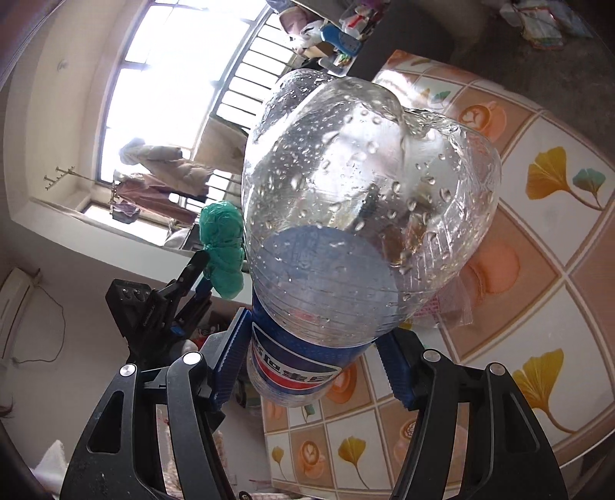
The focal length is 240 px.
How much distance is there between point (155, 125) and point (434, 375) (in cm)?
288.3

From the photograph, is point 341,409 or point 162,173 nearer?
point 341,409

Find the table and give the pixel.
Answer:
[538,269]

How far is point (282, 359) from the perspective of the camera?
0.093 m

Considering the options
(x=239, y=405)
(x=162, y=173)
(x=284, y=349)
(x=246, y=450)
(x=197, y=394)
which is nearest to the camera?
(x=197, y=394)

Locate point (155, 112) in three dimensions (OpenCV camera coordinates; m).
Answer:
(-1.694, -1.498, 1.758)

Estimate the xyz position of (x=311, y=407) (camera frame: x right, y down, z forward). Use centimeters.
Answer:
(-0.4, 21.7, 28.5)

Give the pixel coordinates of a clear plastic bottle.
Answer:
[365, 208]

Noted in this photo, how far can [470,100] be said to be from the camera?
17.6 cm

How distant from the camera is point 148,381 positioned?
0.213ft

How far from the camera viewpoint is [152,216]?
7.941ft

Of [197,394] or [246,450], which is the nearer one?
[197,394]

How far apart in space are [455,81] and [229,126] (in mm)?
2233

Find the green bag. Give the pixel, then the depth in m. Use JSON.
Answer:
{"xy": [223, 242], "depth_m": 0.249}

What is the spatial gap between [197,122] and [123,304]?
2.457m

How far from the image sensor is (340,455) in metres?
0.205

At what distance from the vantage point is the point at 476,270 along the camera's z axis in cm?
15.4

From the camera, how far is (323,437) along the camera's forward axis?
0.794ft

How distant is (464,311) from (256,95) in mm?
2400

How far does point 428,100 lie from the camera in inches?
9.24
